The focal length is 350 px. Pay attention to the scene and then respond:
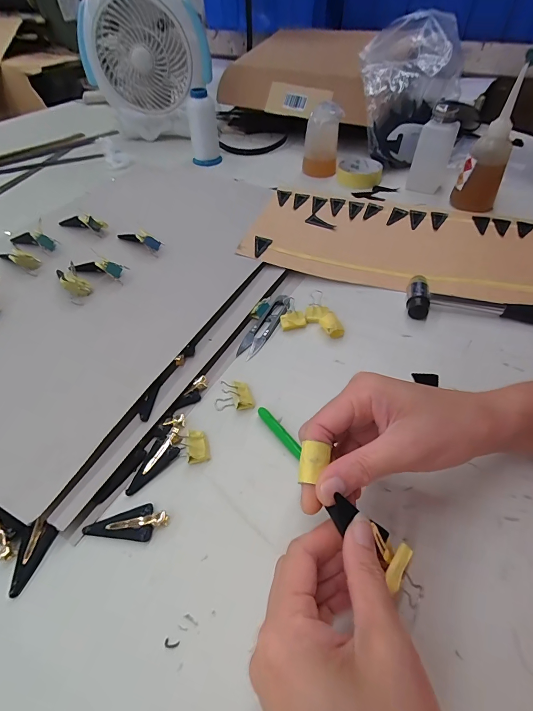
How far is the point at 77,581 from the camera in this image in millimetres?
239

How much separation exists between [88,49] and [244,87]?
0.315m

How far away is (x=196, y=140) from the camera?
0.705 m

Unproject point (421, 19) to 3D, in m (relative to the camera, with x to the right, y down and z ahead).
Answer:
(0.298, -0.646, 0.677)

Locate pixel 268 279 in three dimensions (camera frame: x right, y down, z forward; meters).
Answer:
(0.002, -0.099, 0.458)

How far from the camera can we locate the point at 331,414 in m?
0.215

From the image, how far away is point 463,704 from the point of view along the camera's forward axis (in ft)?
0.630

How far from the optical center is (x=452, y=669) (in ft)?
0.661

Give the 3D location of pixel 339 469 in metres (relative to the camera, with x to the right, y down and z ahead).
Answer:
(0.042, 0.065, 0.201)

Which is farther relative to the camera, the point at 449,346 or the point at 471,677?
the point at 449,346

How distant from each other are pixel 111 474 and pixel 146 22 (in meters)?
0.811

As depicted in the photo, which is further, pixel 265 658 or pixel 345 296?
pixel 345 296

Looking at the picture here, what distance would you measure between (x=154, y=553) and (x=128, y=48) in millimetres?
887

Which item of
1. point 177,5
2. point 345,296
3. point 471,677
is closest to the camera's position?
point 471,677

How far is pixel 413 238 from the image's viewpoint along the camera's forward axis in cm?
50.7

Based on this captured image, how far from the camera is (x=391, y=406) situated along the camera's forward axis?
8.49 inches

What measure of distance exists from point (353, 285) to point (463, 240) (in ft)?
0.644

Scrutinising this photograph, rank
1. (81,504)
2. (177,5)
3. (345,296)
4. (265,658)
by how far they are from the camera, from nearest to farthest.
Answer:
(265,658) < (81,504) < (345,296) < (177,5)

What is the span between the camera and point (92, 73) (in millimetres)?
724

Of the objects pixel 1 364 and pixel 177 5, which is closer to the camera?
pixel 1 364

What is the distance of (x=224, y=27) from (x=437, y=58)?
0.709 m

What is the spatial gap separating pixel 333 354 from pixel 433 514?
0.169 meters

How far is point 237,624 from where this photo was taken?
0.725 ft
